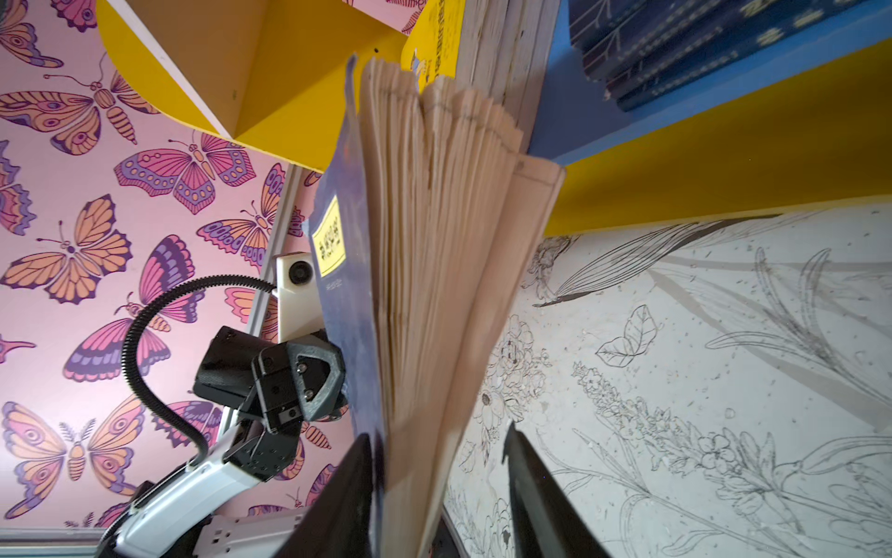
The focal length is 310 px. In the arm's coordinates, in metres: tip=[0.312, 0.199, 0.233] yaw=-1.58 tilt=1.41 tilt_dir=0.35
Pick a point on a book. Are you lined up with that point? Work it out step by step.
Book: pixel (791, 16)
Where the gripper would land if lowered vertically: (822, 493)
Offset right in the image ≈ 0.118 m (as if seen from straight overhead; perspective puts the point's pixel left of the landing spot)
Offset up in the image ≈ 0.098 m
Image right, in the arm's axes = (cos(yaw), sin(yaw)) = (cos(-1.58), sin(-1.58)) = (-0.009, -1.000)
Image up, in the arm's axes = (-sin(yaw), cos(yaw)) = (1.000, -0.009)
Move = offset right × image right + offset up × image up = 0.118 × (-0.009, -1.000) + 0.098 × (1.000, -0.009) = (0.097, -0.119) m
New position = tip + move = (0.312, 0.199) + (0.097, -0.119) = (0.409, 0.080) m
Length of the move = √(0.097² + (-0.119)²) = 0.154 m
Lined up (within 0.02 m)? 0.154 ≥ 0.02, so no
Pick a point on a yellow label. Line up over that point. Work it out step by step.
Yellow label: pixel (429, 56)
Where the gripper would land if lowered vertically: (822, 493)
Offset right in the image ≈ -0.002 m
Offset up in the image ≈ 0.322 m
Image right, in the arm's axes = (cos(yaw), sin(yaw)) = (cos(-1.58), sin(-1.58)) = (-0.009, -1.000)
Image up, in the arm's axes = (-sin(yaw), cos(yaw)) = (1.000, -0.009)
Move = offset right × image right + offset up × image up = -0.002 × (-0.009, -1.000) + 0.322 × (1.000, -0.009) = (0.322, -0.001) m
New position = tip + move = (0.312, 0.199) + (0.322, -0.001) = (0.634, 0.198) m
Length of the move = √(0.322² + (-0.001)²) = 0.322 m
Lined up before the move (within 0.02 m)? 0.322 ≥ 0.02, so no
